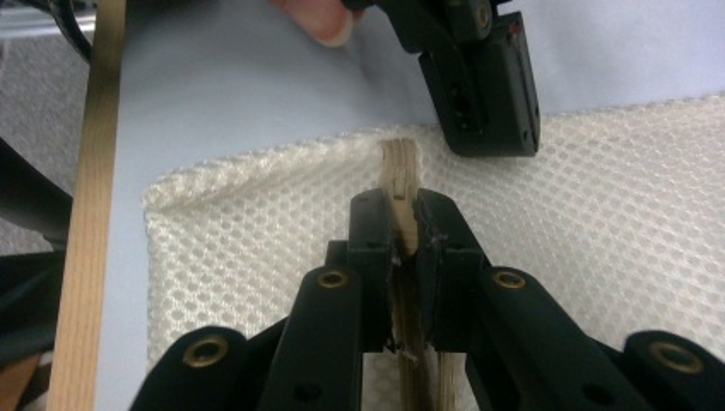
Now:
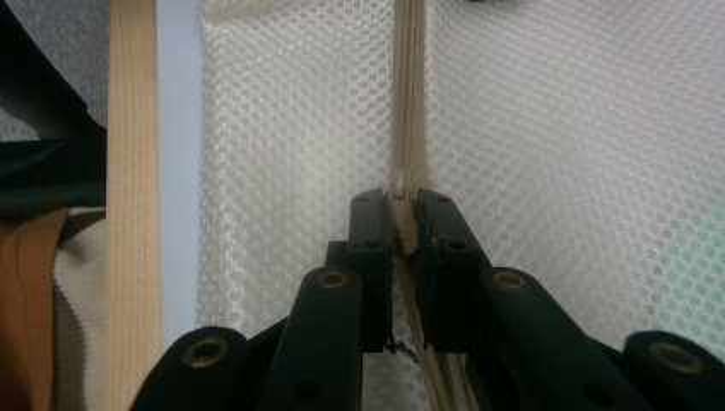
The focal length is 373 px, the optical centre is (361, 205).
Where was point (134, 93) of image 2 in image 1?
[90, 267]
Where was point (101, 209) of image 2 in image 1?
hidden
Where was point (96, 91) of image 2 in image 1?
hidden
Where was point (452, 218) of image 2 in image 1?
on the gripper
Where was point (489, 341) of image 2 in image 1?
on the gripper
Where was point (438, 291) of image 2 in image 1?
on the gripper
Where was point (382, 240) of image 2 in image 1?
on the gripper
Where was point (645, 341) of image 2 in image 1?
on the gripper
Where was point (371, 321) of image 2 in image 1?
on the gripper
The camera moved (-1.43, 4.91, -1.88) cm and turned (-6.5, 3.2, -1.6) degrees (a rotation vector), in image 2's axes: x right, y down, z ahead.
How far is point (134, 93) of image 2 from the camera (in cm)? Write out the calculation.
In image 1: (90, 267)
Lens distortion: small
Without the rotation = (90, 267) rotated by (6.5, -3.2, 1.6) degrees = (59, 218)
Parallax in y = 218 - 93 = 125 px
Pixels from centre = 218 - 205 = 13 px
Depth = (focal length * move down - pixels from centre * move ahead) / parallax = (373 * 4.91 - 13 * (-1.88)) / 125 = (1831.43 - (-24.44)) / 125 = 1855.87 / 125 = 14.8 cm
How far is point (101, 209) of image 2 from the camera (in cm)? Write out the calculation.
In image 1: hidden, so can't triangulate
Depth by eye: about 20.4 cm
